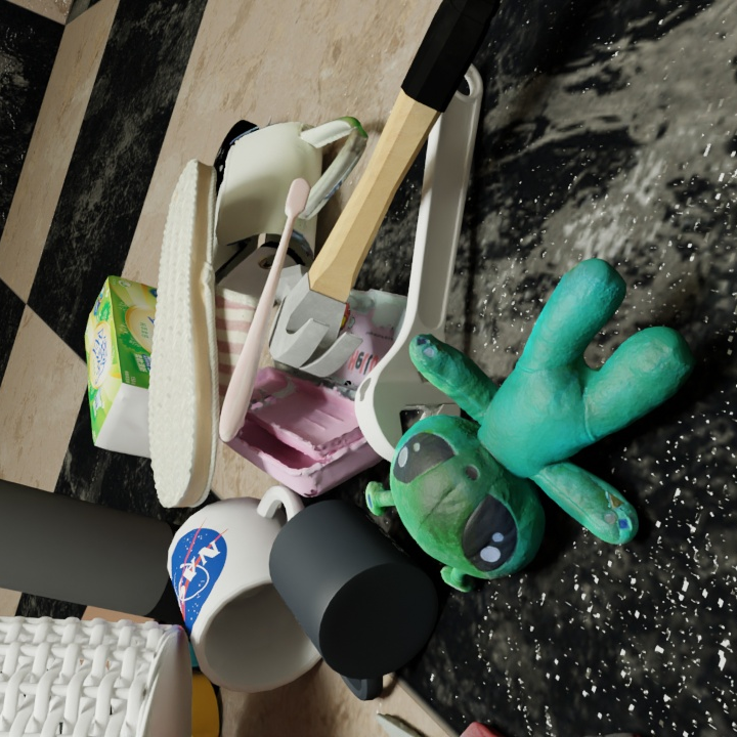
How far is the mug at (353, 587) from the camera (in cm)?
53.7
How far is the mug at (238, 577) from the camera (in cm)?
61.2
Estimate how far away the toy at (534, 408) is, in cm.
44.5
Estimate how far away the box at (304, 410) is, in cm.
66.4
